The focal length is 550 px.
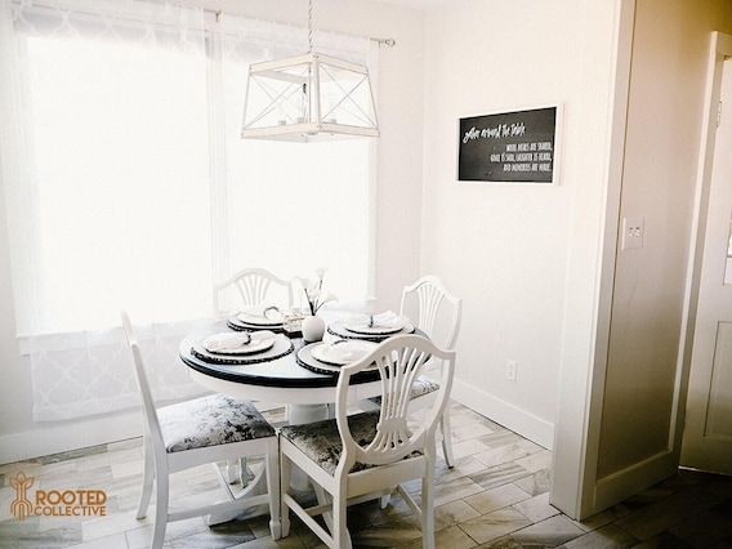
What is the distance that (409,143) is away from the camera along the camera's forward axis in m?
3.92

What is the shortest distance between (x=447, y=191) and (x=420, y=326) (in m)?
1.11

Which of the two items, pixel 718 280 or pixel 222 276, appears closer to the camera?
pixel 718 280

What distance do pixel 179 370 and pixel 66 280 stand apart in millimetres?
791

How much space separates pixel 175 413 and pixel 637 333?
2059mm

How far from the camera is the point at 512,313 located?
3340mm

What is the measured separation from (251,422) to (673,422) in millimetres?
2072

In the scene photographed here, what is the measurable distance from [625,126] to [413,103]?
1.91 m

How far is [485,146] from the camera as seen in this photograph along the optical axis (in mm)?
3412

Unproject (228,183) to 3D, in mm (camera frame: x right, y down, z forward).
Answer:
(-800, -531, 3262)

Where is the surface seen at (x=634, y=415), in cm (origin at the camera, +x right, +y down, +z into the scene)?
(127, 67, 259)

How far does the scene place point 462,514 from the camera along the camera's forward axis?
8.19ft

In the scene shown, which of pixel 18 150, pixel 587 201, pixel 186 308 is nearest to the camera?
pixel 587 201

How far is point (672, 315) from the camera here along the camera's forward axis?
2646 mm

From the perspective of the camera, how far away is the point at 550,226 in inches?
119

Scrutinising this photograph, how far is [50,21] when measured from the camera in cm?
274

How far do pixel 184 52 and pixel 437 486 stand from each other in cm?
264

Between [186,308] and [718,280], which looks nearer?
[718,280]

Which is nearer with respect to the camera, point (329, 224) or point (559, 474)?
point (559, 474)

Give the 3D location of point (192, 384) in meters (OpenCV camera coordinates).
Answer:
(-1.02, 0.65, 3.30)

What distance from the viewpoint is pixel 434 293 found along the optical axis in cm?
304

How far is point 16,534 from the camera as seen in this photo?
7.72ft

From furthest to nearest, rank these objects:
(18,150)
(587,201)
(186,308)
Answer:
(186,308) → (18,150) → (587,201)
